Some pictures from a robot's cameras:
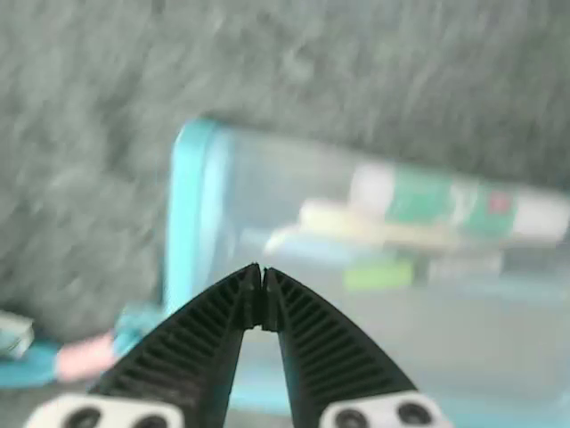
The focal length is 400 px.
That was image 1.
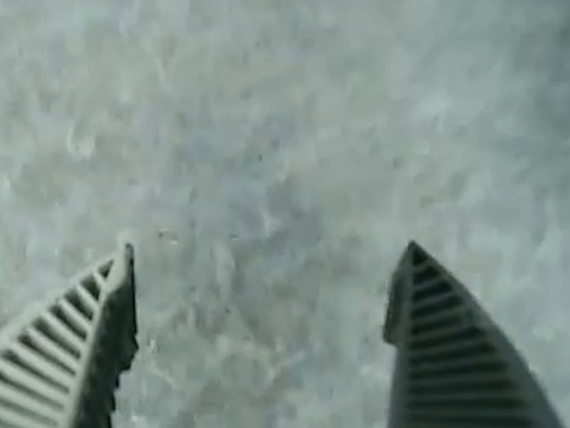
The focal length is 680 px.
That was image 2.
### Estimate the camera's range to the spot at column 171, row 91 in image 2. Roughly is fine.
26cm

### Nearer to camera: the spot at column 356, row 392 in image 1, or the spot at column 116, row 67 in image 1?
the spot at column 356, row 392 in image 1

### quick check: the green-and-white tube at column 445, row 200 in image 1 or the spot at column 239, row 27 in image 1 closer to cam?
the spot at column 239, row 27 in image 1

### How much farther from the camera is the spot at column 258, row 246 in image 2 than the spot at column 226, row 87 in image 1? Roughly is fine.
9cm

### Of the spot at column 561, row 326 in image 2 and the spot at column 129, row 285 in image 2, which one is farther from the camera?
the spot at column 561, row 326 in image 2

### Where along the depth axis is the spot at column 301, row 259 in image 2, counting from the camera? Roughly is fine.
24cm

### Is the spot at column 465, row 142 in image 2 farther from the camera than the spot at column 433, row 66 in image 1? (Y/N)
Y

